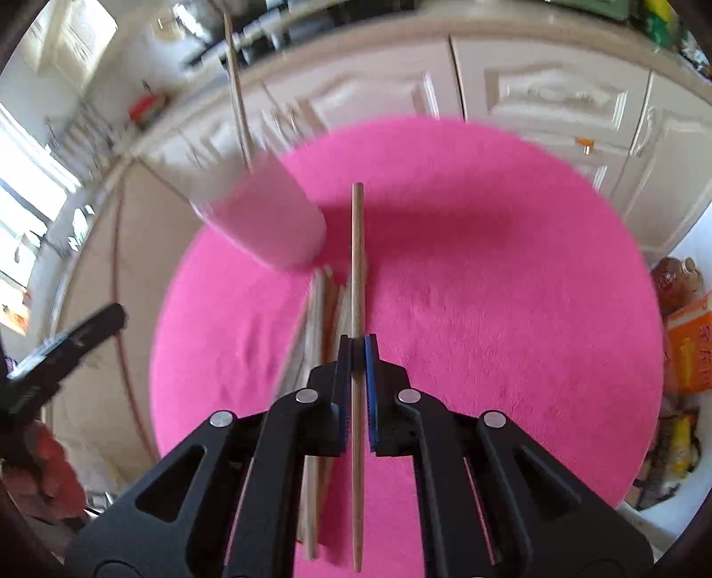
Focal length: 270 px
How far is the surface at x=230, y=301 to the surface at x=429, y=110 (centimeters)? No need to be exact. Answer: 51 centimetres
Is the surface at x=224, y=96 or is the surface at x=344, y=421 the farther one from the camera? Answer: the surface at x=224, y=96
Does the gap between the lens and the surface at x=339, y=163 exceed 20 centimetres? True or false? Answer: true
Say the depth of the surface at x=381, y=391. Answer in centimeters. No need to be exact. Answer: 8 centimetres
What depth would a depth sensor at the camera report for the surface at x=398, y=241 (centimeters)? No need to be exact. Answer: 24 centimetres
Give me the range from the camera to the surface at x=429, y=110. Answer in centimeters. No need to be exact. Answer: 49 centimetres
